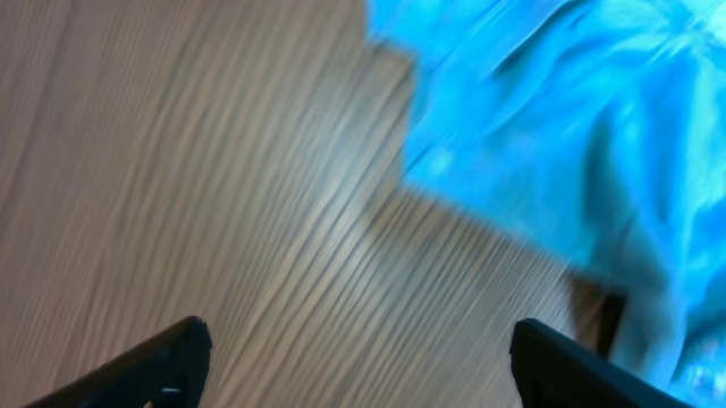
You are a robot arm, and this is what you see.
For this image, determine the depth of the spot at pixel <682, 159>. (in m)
Approx. 0.176 m

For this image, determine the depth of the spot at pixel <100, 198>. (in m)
Approx. 0.249 m

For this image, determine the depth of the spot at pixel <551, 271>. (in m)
Approx. 0.199 m

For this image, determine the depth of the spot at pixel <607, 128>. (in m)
Approx. 0.182 m

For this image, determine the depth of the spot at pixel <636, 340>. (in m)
Approx. 0.192 m

